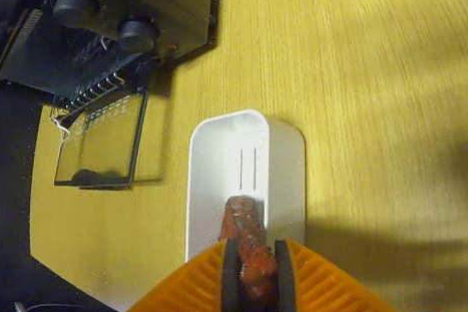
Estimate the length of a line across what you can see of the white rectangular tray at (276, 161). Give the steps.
True size ~ 8.1 cm
Opposite edges: (187, 185), (305, 185)
Apparent size = 305 - 187 = 118 px
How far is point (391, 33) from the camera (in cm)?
21.1
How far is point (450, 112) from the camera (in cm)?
17.3
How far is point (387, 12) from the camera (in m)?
0.217
